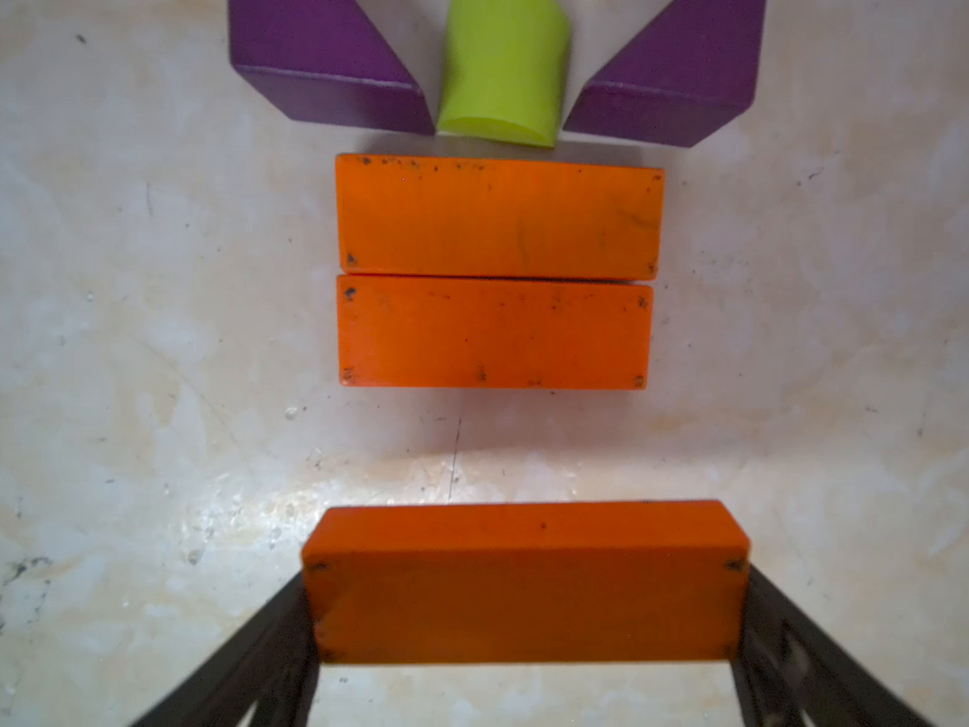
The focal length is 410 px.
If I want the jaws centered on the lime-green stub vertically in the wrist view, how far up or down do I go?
I'd say 104 millimeters up.
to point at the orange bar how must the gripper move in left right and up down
The move is 3 millimeters right and 12 millimeters up.
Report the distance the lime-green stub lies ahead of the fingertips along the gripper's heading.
Approximately 67 millimeters.
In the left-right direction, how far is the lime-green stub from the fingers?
About 3 millimeters left, I think.
